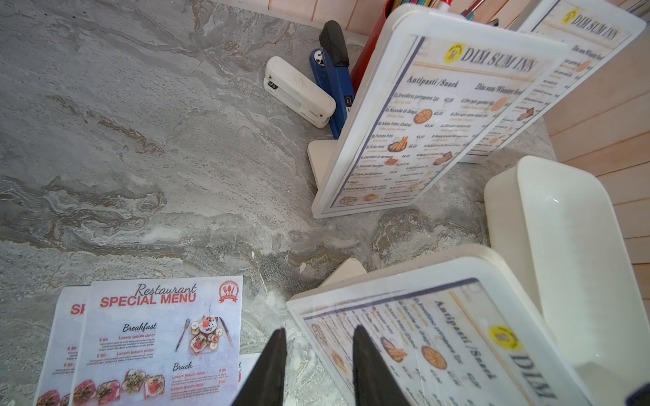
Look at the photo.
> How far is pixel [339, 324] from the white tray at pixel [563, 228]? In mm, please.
Just about 531 millimeters.
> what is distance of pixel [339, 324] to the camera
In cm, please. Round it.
The depth is 19 centimeters.
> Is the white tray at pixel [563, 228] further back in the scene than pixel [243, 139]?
Yes
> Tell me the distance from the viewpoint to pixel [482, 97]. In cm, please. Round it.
Its depth is about 19 centimeters.
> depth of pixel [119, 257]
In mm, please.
Roughly 229 millimeters.
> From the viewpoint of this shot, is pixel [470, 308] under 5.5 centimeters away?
No
